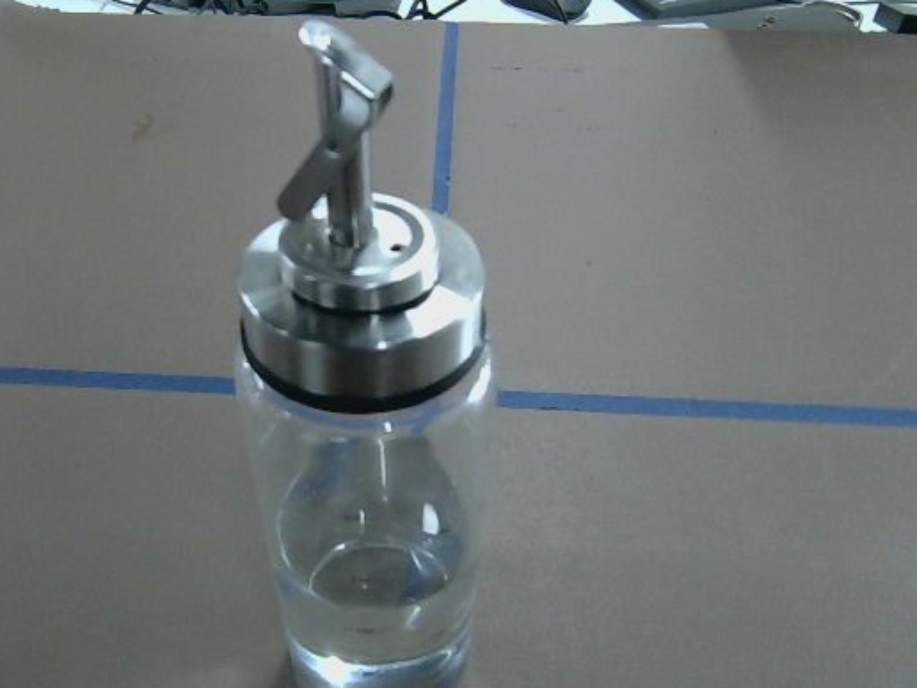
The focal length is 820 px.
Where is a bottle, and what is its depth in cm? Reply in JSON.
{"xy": [365, 377], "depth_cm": 15.8}
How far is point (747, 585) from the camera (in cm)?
30.4
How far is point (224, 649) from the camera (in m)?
0.286
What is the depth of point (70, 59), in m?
0.603
